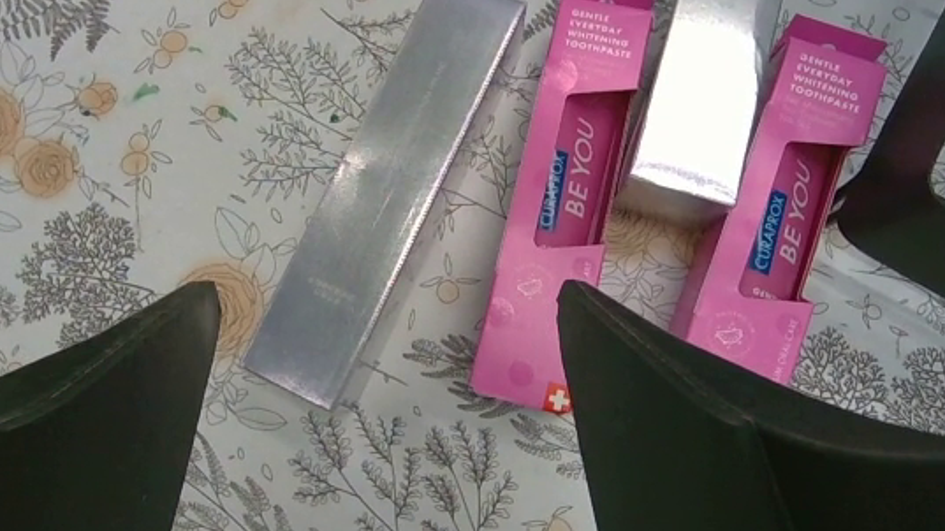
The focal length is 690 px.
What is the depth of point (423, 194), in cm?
24.8
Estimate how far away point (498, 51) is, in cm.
25.8
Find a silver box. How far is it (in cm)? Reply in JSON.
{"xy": [329, 298], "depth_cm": 24.2}
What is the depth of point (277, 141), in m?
0.306
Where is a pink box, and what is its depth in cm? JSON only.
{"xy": [569, 174], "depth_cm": 26.1}
